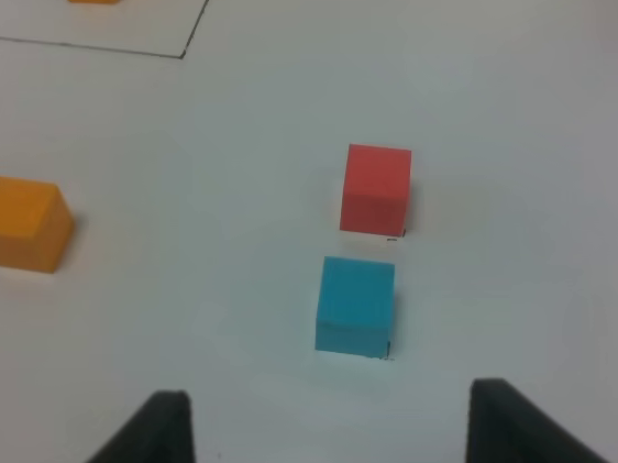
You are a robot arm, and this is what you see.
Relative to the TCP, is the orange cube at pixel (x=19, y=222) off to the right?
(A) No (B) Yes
(A)
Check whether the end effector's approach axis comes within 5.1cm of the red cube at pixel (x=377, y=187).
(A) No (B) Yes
(A)
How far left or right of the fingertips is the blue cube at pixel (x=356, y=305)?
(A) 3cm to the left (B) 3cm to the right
(B)
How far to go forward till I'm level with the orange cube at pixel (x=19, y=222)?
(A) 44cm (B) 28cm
(B)
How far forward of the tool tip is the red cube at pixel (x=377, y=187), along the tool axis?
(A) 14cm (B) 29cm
(B)
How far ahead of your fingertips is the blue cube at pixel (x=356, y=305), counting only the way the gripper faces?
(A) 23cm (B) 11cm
(A)
